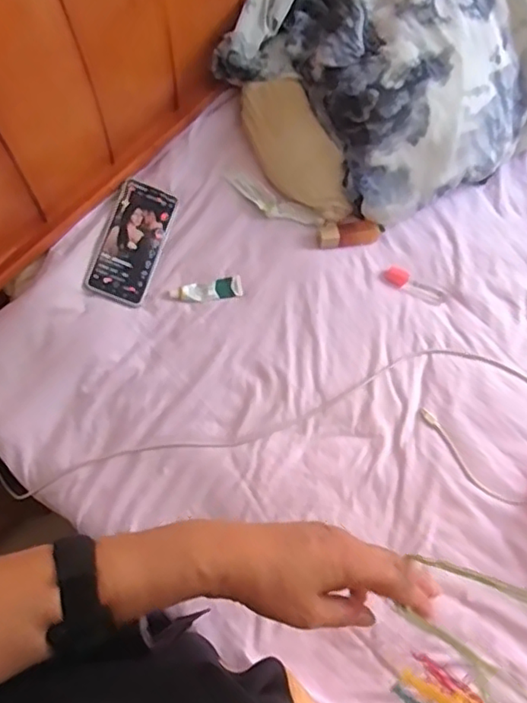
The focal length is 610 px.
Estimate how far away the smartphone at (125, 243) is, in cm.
79.9
